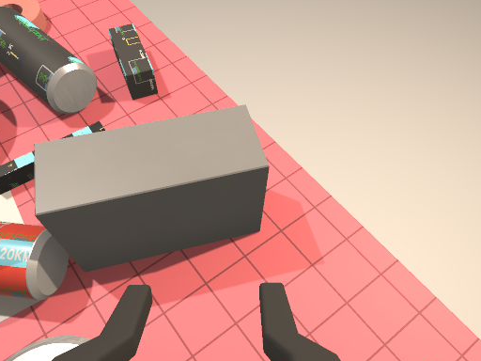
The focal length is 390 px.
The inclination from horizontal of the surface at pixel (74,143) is 0°.
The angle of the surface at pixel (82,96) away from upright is 0°.
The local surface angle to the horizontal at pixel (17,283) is 56°.
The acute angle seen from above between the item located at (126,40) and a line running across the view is 67°.
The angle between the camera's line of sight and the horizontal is 55°.
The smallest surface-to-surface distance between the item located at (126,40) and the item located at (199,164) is 12.4 centimetres.
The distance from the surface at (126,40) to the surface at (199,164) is 23.1 centimetres.
